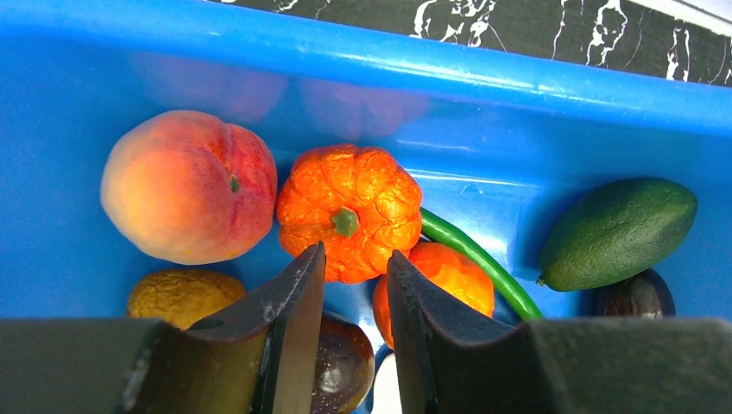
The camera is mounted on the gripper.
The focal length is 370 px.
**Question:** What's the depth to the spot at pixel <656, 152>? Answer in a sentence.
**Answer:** The range from the camera to the spot at pixel <656, 152> is 17.5 cm.

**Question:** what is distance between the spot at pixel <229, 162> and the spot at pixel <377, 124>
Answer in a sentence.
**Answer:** The estimated distance from the spot at pixel <377, 124> to the spot at pixel <229, 162> is 7.3 cm.

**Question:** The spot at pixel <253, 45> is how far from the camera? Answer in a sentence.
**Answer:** The spot at pixel <253, 45> lies at roughly 11.2 cm from the camera.

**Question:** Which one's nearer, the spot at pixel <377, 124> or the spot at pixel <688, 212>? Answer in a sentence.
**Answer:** Between the spot at pixel <377, 124> and the spot at pixel <688, 212>, the one more in the foreground is the spot at pixel <377, 124>.

